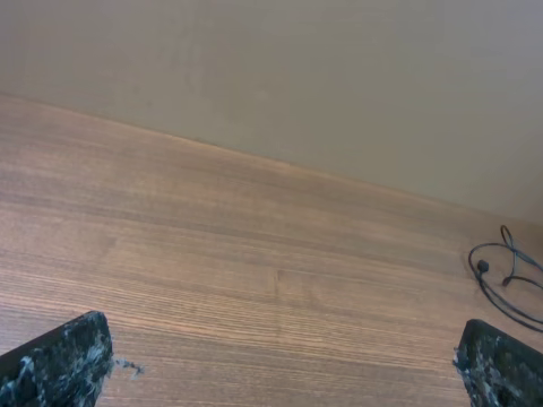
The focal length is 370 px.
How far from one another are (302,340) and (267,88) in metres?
0.39

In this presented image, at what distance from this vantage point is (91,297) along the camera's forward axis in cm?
29.3

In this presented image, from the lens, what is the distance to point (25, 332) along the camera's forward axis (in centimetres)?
25.5

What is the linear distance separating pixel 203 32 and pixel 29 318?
42.0 cm

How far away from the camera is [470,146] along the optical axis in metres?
0.62

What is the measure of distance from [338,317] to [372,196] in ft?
1.00

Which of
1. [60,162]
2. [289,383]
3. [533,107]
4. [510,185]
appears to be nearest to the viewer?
[289,383]

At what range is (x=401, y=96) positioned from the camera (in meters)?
0.58

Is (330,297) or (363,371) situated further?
(330,297)

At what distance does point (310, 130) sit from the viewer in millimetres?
601

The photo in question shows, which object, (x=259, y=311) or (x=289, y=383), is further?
(x=259, y=311)

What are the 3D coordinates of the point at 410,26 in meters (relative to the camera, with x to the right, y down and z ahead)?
(0.202, -0.258, 0.523)

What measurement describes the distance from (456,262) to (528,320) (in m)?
0.11

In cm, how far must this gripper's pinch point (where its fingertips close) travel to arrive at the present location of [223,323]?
22.4

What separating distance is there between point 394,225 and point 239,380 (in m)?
0.35

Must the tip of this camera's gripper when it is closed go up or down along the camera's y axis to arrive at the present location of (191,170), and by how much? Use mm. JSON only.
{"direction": "up", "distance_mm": 80}

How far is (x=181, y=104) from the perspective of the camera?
0.57m

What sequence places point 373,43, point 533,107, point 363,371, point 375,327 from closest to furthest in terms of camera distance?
point 363,371 → point 375,327 → point 373,43 → point 533,107

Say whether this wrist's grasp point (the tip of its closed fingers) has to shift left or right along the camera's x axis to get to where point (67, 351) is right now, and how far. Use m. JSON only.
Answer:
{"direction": "left", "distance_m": 0.047}

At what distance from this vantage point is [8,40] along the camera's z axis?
1.711ft

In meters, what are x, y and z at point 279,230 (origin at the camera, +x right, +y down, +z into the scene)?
(0.011, 0.032, 0.445)

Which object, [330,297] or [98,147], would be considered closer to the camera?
[330,297]

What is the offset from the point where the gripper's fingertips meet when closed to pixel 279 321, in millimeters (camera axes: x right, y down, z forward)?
(4, 70, 228)

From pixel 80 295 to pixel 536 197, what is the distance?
770 mm

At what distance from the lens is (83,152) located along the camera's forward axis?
0.47m

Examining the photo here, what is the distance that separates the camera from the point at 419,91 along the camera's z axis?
1.873 ft

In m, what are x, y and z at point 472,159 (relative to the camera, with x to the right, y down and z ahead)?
(0.358, -0.078, 0.634)
